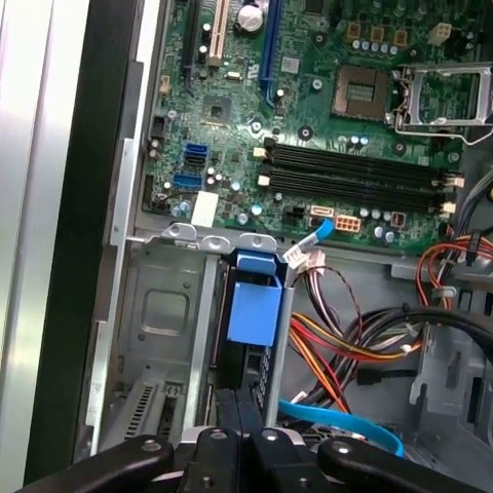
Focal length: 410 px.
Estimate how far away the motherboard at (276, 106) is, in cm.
30.7
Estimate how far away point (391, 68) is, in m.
0.32
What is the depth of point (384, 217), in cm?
30.9
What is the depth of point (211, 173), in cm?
30.7
